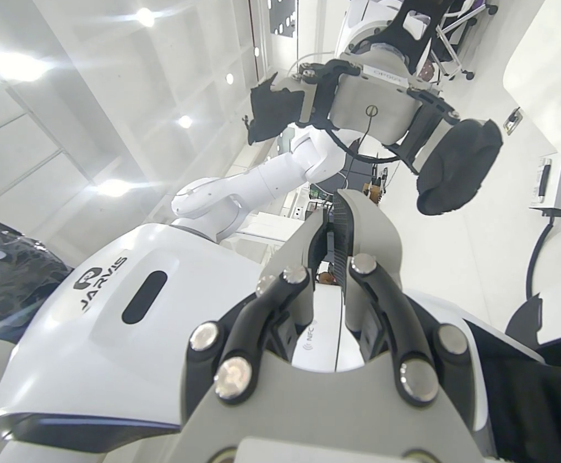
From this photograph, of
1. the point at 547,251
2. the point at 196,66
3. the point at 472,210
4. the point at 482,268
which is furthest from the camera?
the point at 196,66

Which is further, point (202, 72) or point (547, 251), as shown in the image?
point (202, 72)

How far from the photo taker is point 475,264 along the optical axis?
1366mm

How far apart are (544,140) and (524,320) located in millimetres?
944

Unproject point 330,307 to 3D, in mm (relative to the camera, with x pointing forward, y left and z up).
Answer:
(373, -79, -112)

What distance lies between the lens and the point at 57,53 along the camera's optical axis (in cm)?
388.2

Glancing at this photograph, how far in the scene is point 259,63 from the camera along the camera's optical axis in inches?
261.71

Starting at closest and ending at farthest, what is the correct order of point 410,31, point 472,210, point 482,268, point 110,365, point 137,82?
point 410,31
point 110,365
point 482,268
point 472,210
point 137,82

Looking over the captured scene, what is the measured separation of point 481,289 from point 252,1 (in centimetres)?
776.0

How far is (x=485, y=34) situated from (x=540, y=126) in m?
2.325

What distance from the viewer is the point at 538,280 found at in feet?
3.018

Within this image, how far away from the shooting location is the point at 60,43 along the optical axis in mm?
3813

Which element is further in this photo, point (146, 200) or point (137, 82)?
point (146, 200)

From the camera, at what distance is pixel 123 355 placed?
34.4 cm

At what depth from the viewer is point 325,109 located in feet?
0.523

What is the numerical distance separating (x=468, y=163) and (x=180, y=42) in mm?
6316

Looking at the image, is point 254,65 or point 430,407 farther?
point 254,65

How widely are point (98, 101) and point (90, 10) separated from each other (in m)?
1.247

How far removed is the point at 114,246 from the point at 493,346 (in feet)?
2.385

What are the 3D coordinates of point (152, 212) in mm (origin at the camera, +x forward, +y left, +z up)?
(5732, 2549, 458)

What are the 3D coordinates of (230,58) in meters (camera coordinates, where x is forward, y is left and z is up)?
(5.836, 1.147, 4.206)

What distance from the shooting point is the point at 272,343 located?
3.13 inches

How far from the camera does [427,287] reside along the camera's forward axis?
197.0cm
